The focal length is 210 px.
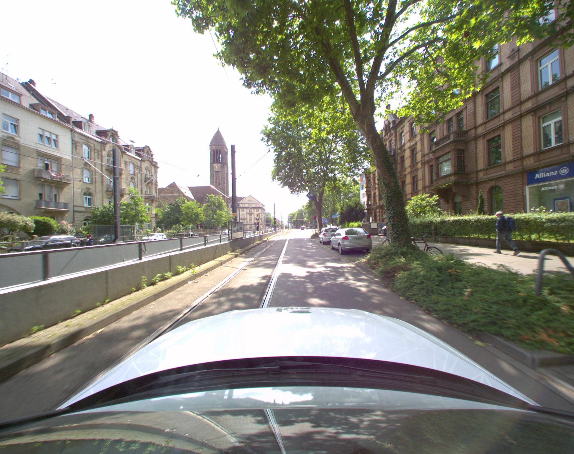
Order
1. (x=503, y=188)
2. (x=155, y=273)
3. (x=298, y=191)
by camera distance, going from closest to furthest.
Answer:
(x=155, y=273) < (x=503, y=188) < (x=298, y=191)

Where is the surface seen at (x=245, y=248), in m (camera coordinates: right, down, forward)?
(-3.25, 1.57, 15.32)

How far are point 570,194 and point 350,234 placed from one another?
1376 centimetres

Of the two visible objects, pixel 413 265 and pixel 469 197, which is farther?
pixel 469 197

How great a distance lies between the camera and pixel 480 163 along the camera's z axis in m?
18.1

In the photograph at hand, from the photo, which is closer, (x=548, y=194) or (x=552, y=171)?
(x=552, y=171)

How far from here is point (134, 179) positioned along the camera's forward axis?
138 feet

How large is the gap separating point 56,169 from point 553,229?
46.3m

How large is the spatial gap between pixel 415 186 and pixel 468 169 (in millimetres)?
8943

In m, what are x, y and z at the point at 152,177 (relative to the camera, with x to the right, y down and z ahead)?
(-9.27, -3.21, 14.34)

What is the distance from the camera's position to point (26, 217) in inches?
975

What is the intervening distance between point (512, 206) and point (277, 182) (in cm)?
2581

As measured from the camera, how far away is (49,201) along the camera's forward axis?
27.4 m

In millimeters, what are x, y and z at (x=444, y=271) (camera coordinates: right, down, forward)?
(3254, 947, 4560)

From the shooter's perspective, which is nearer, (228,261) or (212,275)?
(212,275)

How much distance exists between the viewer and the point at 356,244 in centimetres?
1133

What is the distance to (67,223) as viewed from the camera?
29.3 metres

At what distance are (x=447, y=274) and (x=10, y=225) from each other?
31.7 m

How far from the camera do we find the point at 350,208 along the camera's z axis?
39881mm

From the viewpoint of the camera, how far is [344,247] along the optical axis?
1154 cm

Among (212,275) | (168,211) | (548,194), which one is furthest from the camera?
(168,211)

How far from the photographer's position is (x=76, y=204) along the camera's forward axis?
1204 inches

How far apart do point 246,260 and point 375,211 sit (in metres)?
35.6
